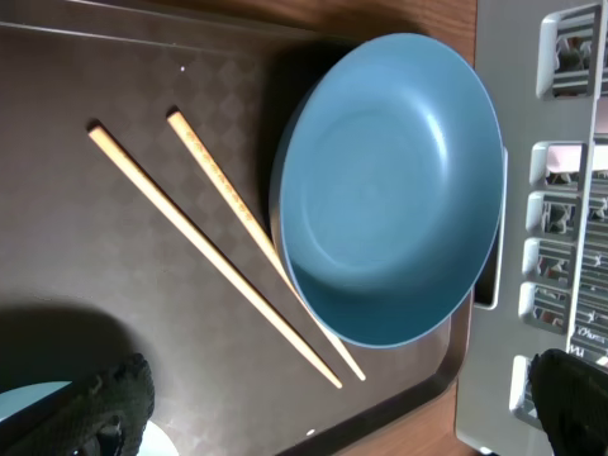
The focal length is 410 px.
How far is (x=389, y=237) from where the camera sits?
0.321 meters

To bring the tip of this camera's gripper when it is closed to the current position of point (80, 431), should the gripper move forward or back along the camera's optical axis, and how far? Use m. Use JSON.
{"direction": "back", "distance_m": 0.017}

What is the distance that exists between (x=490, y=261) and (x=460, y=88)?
163 millimetres

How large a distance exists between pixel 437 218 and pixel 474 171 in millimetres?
47

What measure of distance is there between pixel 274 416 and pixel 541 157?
0.288m

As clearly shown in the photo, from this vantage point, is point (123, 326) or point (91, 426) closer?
point (91, 426)

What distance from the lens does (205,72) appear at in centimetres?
22.8

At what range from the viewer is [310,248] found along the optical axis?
0.282m

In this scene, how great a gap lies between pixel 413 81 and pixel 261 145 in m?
0.117

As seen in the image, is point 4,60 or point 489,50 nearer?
point 4,60

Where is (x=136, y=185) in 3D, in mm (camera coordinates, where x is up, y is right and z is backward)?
(22, -86, -220)

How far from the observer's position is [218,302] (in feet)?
0.835

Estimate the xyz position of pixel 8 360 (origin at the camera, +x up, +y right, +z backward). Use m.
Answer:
(-0.062, -0.139, -0.204)

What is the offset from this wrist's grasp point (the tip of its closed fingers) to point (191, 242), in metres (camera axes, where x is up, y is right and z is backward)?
(0.026, -0.070, -0.145)

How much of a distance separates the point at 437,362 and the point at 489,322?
0.205 feet

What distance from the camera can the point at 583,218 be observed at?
0.296 metres

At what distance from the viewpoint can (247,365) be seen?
27.3 cm

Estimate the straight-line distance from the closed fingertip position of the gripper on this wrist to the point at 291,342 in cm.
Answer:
20.0

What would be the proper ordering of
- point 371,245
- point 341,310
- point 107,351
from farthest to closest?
point 371,245, point 341,310, point 107,351

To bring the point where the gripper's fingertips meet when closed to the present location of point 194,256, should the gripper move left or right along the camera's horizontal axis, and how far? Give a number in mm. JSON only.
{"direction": "left", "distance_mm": 70}

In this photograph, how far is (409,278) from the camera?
323 mm

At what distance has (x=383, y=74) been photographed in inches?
10.56

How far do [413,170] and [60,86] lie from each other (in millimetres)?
234

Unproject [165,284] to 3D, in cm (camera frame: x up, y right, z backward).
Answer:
(-3.1, -7.7, -23.7)

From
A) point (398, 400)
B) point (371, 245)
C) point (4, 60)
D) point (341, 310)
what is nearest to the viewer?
point (4, 60)

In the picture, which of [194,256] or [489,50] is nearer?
[194,256]

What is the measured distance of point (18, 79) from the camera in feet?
0.618
